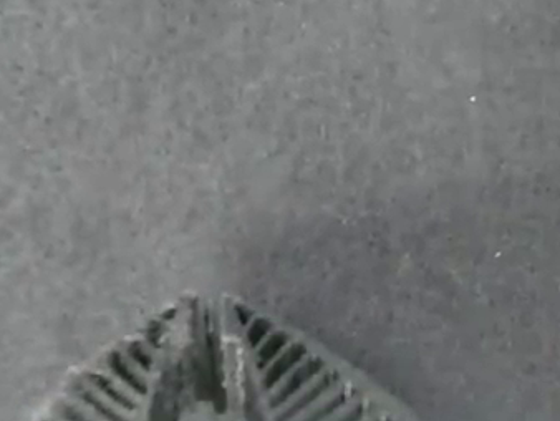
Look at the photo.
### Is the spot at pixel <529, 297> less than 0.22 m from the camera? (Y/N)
Y.

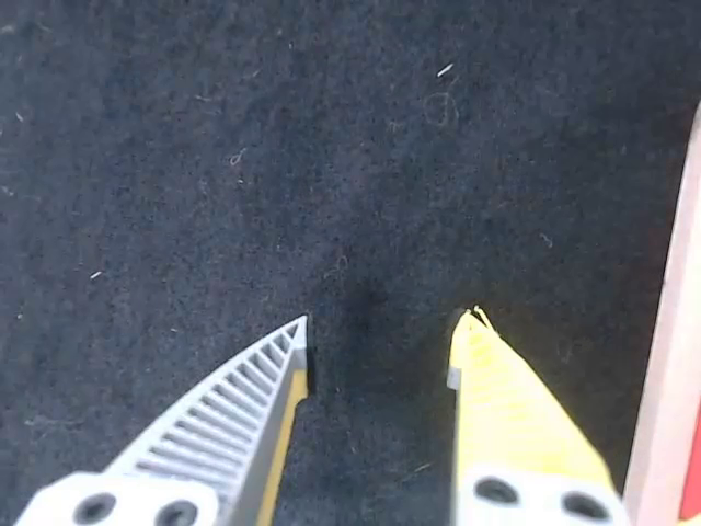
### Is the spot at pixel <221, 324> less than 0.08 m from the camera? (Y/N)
N.

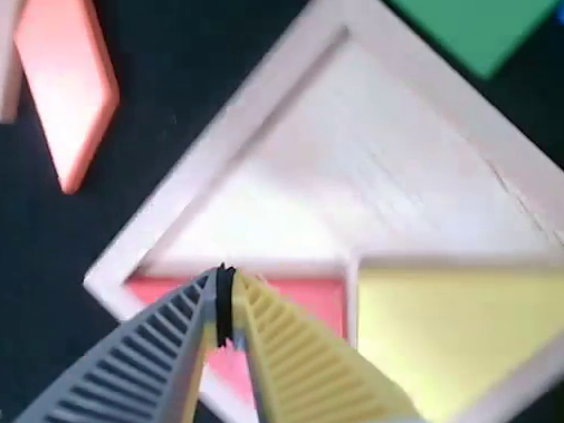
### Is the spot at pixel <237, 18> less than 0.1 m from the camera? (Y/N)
N.

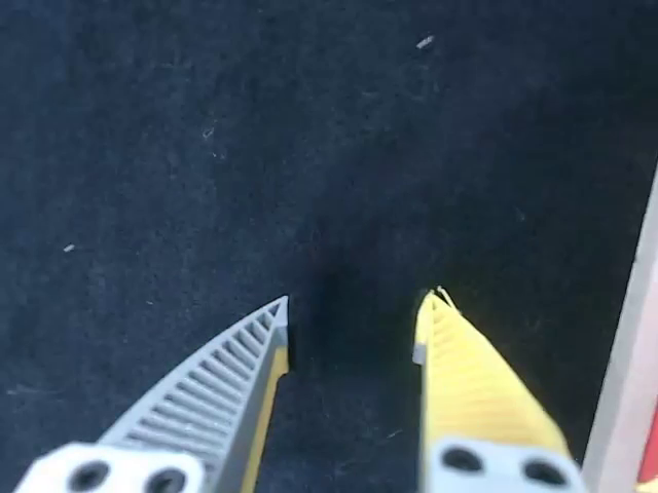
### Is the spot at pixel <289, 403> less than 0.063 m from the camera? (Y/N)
N.

